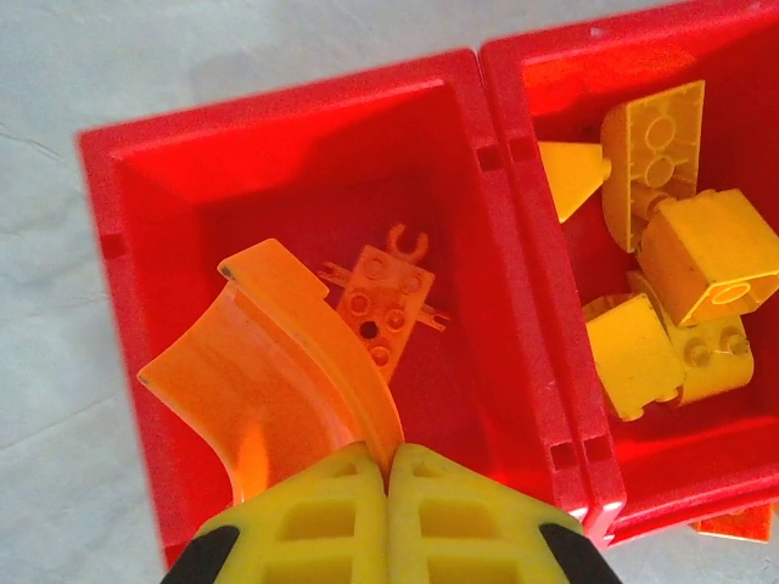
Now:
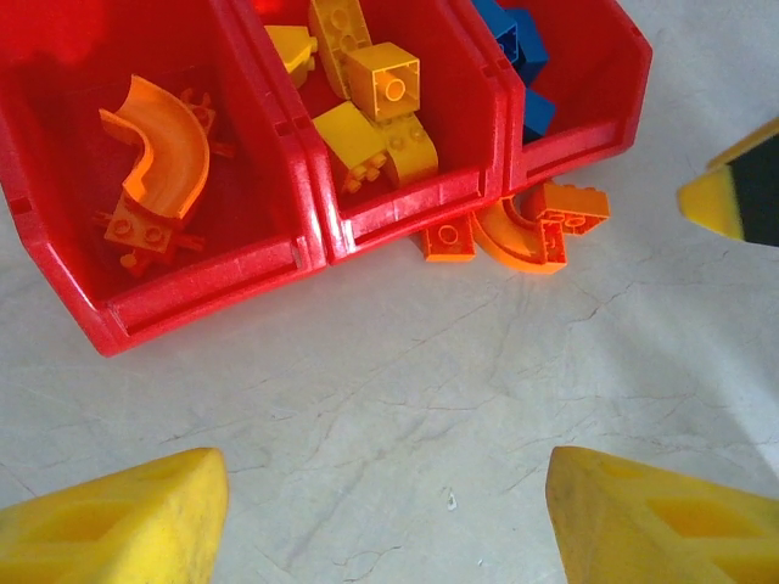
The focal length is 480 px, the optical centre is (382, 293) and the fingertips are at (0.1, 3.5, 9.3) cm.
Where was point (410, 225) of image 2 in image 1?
[695, 516]
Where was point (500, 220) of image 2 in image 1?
out of view
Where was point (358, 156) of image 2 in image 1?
[639, 395]
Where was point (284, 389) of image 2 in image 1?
out of view
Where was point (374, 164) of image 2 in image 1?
[656, 401]
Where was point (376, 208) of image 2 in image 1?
[654, 508]
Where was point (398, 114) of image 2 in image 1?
[717, 317]
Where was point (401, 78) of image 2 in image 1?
[751, 283]
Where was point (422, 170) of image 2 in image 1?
[721, 391]
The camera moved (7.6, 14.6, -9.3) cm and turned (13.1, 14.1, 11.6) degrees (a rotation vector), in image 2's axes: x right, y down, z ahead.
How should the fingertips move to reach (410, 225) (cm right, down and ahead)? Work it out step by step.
In image 1: (695, 516)
Lens distortion: small
Without the rotation = (695, 516) rotated by (-13.1, -14.1, -11.6) degrees = (620, 565)
Disparity in y = 565 − 225 = 340 px
Pixels from centre = 565 − 293 = 272 px
Depth = (focal length × move down − pixels from centre × move ahead) / disparity = (480 × 14.6 − 272 × (-9.3)) / 340 = (7008 − (-2529.6)) / 340 = 9537.6 / 340 = 28.1 cm
Right of the camera = (x − centre x) × depth / focal length = (410 − 382) × 28.1 / 480 = 1.6 cm
Down from the camera = (y − centre y) × depth / focal length = (225 − 293) × 28.1 / 480 = -4.0 cm
Offset = (right, down, depth) − fingertips = (1.6, -4.0, 28.1) − (0.1, 3.5, 9.3) = (1.5, -7.5, 18.8) cm
Between the fingers? no
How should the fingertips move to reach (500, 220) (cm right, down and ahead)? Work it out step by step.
In image 1: out of view, so can't triangulate
Depth by eye ≈ 31.7 cm
Right of the camera = (x − centre x) × depth / focal length = (500 − 382) × 31.7 / 480 = 7.8 cm
Down from the camera = (y − centre y) × depth / focal length = (220 − 293) × 31.7 / 480 = -4.8 cm
Offset = (right, down, depth) − fingertips = (7.8, -4.8, 31.7) − (0.1, 3.5, 9.3) = (7.7, -8.3, 22.4) cm
Between the fingers? no
